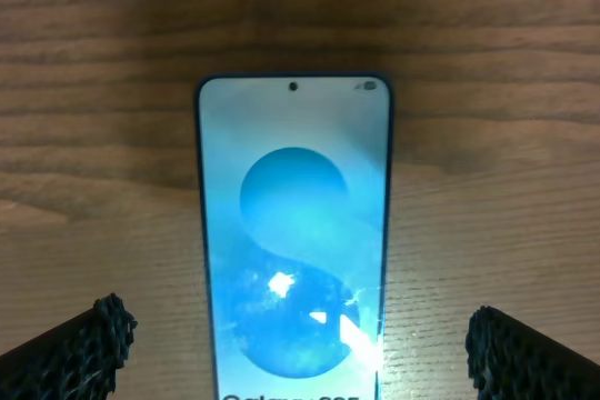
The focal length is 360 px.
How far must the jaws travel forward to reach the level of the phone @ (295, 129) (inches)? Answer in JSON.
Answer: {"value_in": 2.5}
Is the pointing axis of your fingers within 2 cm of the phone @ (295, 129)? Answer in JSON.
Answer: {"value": false}
